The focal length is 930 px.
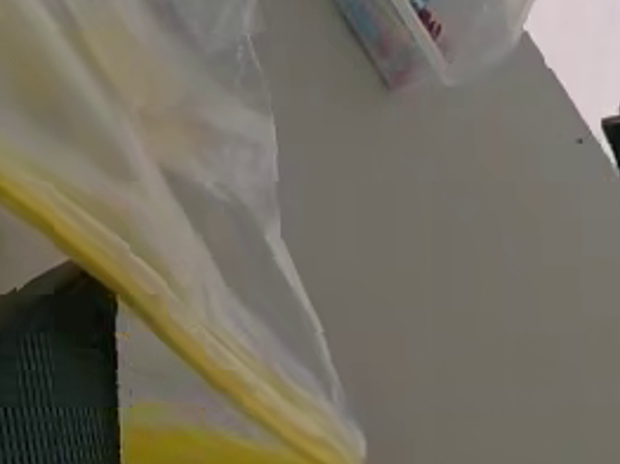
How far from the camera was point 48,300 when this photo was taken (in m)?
0.092

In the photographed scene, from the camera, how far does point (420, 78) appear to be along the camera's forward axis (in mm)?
394

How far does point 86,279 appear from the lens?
0.102m

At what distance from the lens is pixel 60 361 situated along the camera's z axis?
0.092 metres

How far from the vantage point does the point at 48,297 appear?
0.302 ft
